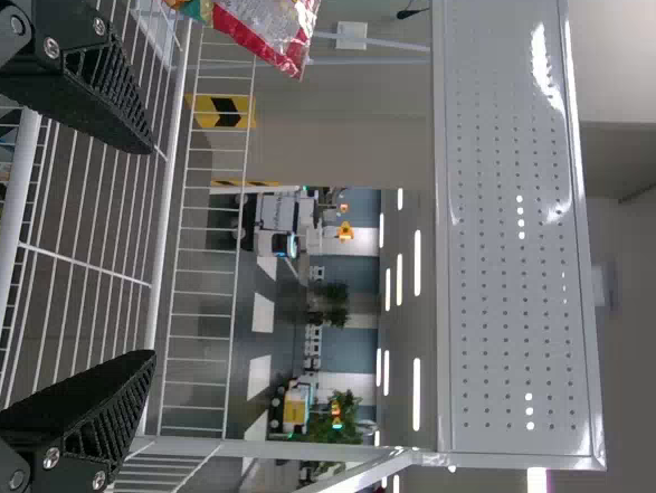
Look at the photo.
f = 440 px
range to the surface at <438, 104>: 58 cm
depth at the surface at <448, 433>: 50 cm
true distance the surface at <638, 323> to the surface at <448, 433>: 225 cm
real distance the surface at <543, 107> to the surface at <465, 68>: 12 cm
camera-to-surface at <456, 408> distance: 50 cm
